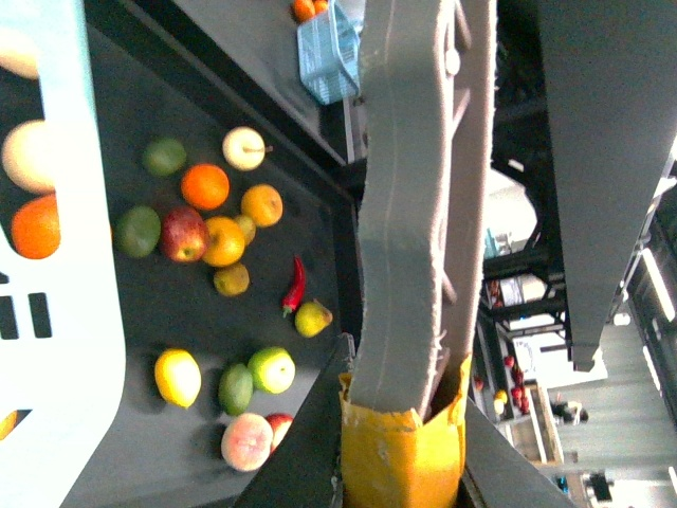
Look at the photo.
estimated depth of the spot at (x=59, y=42) ... 20.5cm
the spot at (x=225, y=83) camera distance ... 84.1cm
distance camera to the spot at (x=142, y=477) ... 53.0cm
camera range to the spot at (x=314, y=387) ... 7.7cm
Distance (the spot at (x=225, y=83), the spot at (x=70, y=337)) ... 75.4cm
